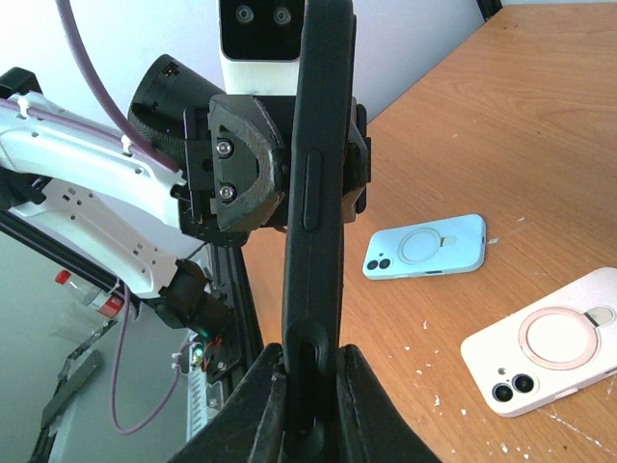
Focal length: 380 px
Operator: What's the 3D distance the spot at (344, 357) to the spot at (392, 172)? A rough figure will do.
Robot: About 56 centimeters
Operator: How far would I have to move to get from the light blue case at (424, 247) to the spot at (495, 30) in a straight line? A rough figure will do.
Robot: About 49 centimeters
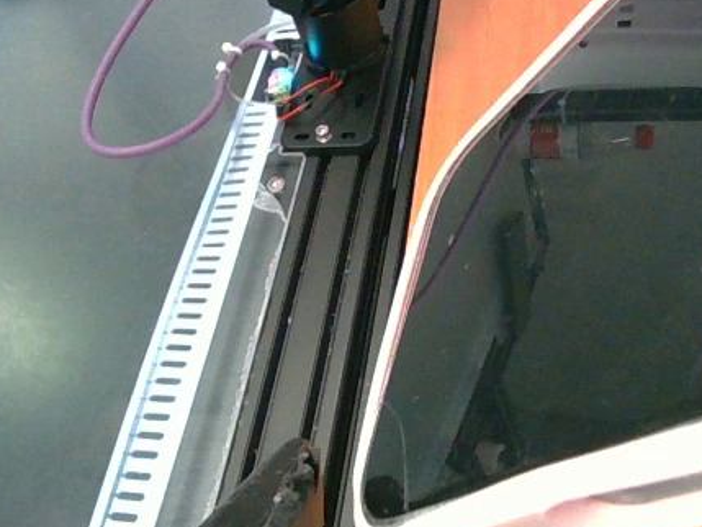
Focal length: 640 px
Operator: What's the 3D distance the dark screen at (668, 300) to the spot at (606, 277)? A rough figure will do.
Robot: About 1 centimeter
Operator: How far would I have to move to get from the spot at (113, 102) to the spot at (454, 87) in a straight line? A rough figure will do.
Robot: About 29 centimeters
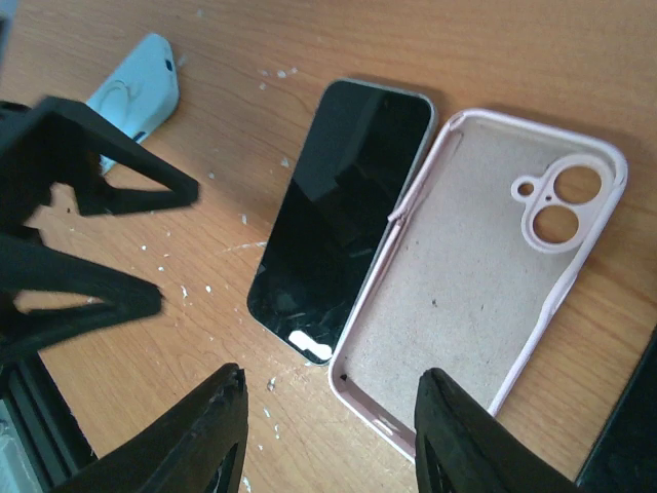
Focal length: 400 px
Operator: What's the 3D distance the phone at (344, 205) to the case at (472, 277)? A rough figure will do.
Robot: About 7 centimeters
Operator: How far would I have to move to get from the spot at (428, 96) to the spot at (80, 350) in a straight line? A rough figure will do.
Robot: About 36 centimeters
